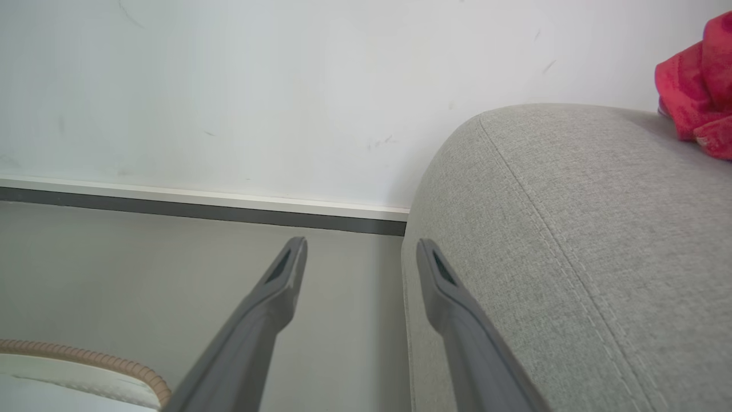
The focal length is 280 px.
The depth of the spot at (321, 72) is 15.5 inches.
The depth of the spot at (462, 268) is 7.6 inches.
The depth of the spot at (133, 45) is 14.7 inches.
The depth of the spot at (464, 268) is 7.5 inches.
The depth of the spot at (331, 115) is 17.2 inches.
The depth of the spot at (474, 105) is 16.4 inches.
